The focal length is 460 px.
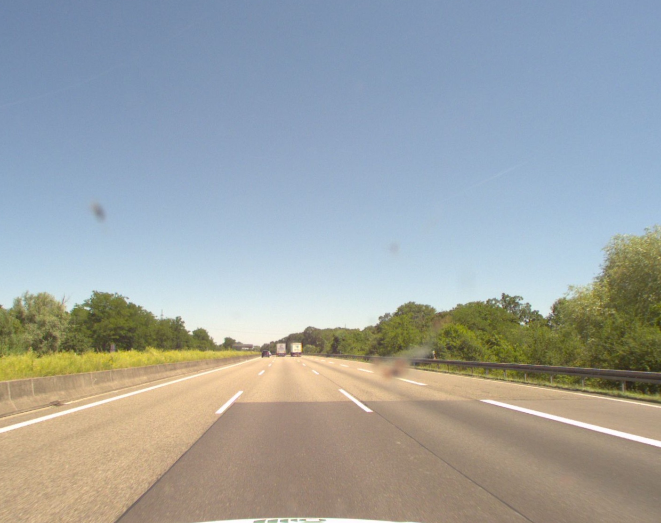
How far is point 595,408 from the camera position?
1158 cm

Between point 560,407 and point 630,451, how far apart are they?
533cm

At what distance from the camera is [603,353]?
22211 mm

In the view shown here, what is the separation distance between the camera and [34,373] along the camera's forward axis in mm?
12093

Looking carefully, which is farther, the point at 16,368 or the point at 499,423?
the point at 16,368

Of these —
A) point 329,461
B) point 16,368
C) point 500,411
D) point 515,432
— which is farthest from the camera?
point 16,368

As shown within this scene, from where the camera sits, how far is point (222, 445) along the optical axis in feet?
22.1

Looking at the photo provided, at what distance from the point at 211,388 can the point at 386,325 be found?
134ft

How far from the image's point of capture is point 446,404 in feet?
40.5

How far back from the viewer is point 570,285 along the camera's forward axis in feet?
91.7

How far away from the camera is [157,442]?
6.97m

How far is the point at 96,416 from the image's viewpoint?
9.72 meters

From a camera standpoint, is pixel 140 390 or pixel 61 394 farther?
pixel 140 390

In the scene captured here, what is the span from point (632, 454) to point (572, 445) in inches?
30.4

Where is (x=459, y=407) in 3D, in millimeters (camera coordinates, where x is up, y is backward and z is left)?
(-3712, -11669, -3237)

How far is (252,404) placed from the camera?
1222cm

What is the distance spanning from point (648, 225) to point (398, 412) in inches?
898

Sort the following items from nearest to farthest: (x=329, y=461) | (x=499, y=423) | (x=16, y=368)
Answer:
(x=329, y=461) < (x=499, y=423) < (x=16, y=368)

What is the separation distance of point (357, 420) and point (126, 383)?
511 inches

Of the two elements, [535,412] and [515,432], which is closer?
[515,432]

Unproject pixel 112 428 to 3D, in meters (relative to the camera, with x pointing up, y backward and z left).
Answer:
(-3.25, -8.31, 4.41)

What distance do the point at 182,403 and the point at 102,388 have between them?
5.55 meters

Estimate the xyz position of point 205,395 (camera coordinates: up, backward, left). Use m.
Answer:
(-4.51, -14.88, 4.41)
